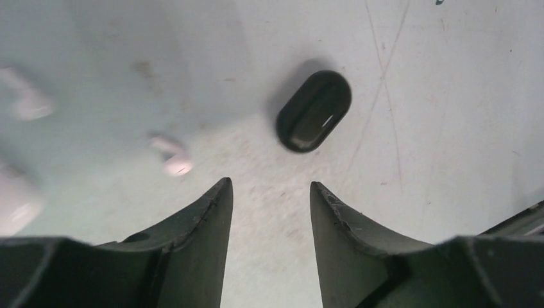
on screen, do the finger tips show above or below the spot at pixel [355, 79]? The finger tips appear below the spot at pixel [355, 79] in the frame.
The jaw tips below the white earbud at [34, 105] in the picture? Yes.
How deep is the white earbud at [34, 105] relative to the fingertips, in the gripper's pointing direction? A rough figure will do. Roughly 0.04 m.
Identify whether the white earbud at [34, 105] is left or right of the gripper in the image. The white earbud at [34, 105]? left.
